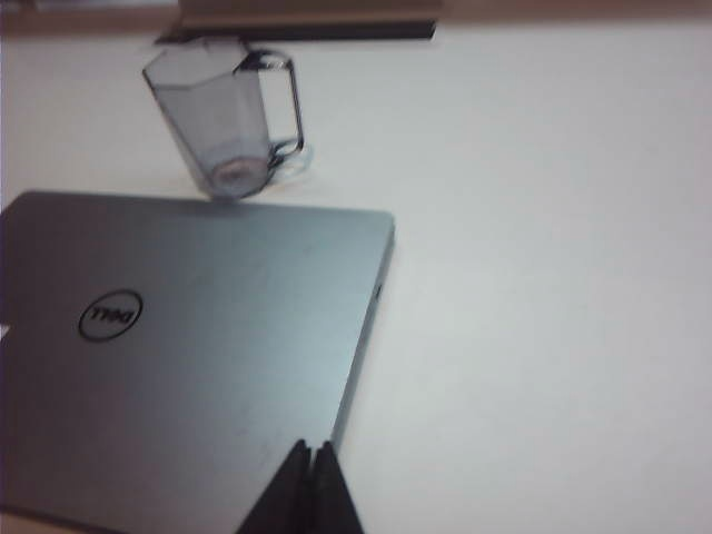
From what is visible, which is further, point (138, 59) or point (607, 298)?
point (138, 59)

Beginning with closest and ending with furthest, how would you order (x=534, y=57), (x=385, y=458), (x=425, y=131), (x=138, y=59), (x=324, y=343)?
(x=385, y=458), (x=324, y=343), (x=425, y=131), (x=534, y=57), (x=138, y=59)

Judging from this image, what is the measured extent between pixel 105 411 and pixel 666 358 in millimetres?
307

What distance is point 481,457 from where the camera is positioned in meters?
0.254

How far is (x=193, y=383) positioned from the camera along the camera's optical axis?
0.282 metres

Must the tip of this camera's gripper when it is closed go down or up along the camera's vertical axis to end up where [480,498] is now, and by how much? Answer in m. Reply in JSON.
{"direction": "down", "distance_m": 0.073}

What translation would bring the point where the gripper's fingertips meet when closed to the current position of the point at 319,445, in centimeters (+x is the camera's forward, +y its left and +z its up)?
(15.3, 1.2, -5.1)

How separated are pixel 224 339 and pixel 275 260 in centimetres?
6.6

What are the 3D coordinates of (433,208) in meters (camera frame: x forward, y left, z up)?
(0.386, -0.054, 0.043)

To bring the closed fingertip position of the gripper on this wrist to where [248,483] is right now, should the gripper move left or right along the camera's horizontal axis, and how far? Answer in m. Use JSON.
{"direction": "left", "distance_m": 0.045}

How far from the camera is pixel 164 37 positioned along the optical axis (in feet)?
2.280

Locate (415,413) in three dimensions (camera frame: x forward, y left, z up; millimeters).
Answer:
(274, -29, -80)

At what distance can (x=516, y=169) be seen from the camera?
405 mm

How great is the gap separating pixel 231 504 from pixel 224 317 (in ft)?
0.369

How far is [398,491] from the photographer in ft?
0.813

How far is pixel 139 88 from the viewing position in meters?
0.592

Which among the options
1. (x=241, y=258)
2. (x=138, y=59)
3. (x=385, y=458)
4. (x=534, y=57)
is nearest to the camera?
(x=385, y=458)

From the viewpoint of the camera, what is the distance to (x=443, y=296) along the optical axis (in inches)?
12.85

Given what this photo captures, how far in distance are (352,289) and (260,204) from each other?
0.114 m

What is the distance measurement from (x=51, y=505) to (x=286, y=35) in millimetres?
574

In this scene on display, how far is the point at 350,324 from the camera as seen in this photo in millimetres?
298

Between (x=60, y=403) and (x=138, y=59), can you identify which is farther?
(x=138, y=59)

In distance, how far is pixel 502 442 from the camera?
0.258 m

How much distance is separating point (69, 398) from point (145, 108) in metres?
0.375

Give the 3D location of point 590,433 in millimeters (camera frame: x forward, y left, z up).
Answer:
(256, -114, -84)

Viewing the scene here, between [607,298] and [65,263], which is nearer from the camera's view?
[607,298]

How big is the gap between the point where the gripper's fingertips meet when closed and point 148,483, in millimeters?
190
